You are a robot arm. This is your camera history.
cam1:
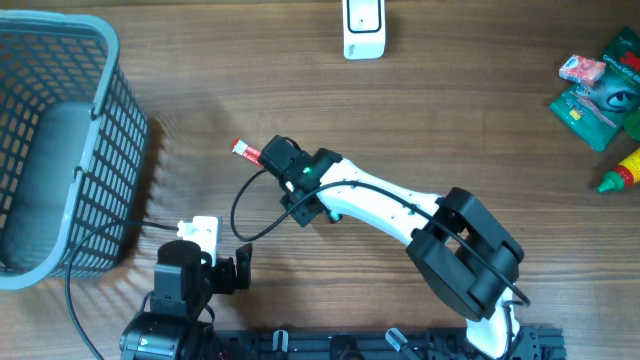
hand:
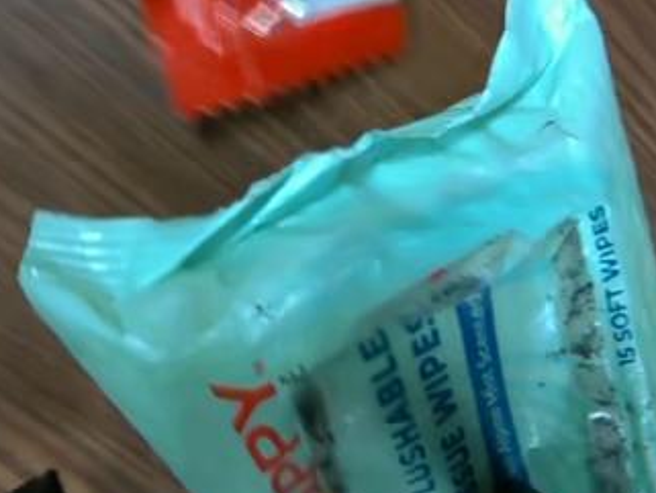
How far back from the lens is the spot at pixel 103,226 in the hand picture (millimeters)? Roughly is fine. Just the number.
93
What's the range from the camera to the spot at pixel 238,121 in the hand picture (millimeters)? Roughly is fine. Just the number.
98
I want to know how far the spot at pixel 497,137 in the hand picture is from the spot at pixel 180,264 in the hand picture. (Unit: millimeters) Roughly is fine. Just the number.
45
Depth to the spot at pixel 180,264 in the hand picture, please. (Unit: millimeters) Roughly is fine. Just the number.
86
